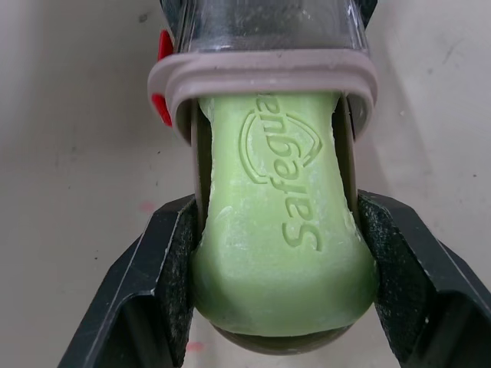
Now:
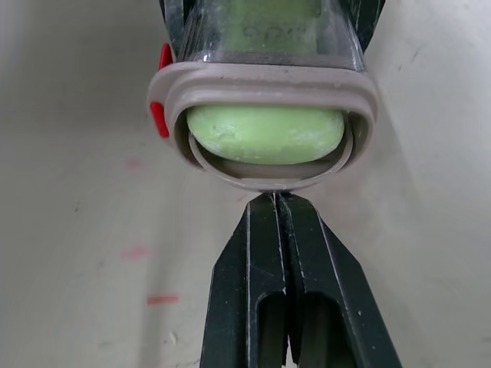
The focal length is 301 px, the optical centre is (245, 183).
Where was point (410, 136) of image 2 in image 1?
[449, 147]
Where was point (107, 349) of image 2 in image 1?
out of view
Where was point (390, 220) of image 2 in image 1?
hidden
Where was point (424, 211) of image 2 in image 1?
[466, 234]
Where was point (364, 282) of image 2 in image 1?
on the gripper
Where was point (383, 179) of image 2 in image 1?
[418, 200]
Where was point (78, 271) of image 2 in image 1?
hidden
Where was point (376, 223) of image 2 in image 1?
hidden
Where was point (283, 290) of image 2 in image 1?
on the gripper
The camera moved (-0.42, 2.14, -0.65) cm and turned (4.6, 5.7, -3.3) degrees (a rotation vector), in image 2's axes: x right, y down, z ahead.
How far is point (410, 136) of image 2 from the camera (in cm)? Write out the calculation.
Same point in image 1: (449, 147)
Lens distortion: small
Corrected for the turn = (449, 147) rotated by (-4.6, -5.7, 3.3) degrees = (408, 183)
Disparity in y = 183 - 136 = 47 px
Pixels from centre = 183 - 183 = 0 px
Depth = (focal length * move down - pixels from centre * move ahead) / disparity = (301 * 2.14 - 0 * (-0.65)) / 47 = (644.14 - 0) / 47 = 644.14 / 47 = 13.7 cm
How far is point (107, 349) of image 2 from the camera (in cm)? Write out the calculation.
Same point in image 1: out of view, so can't triangulate
Depth by eye ~ 9.6 cm
